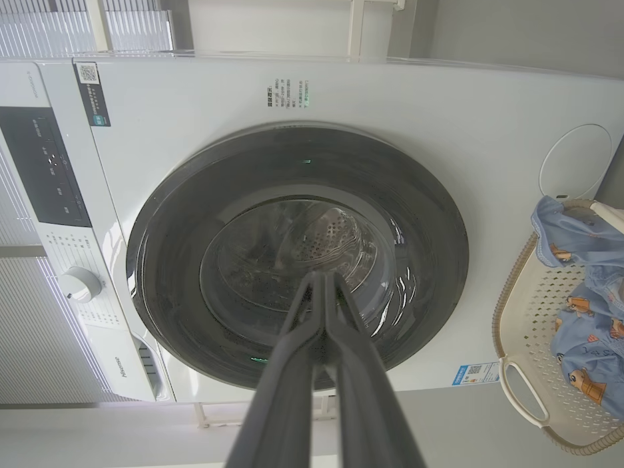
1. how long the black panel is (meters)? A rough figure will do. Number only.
0.15
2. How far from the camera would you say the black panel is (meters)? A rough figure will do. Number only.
0.38
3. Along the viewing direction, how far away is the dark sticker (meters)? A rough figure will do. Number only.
0.34
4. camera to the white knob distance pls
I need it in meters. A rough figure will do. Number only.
0.46
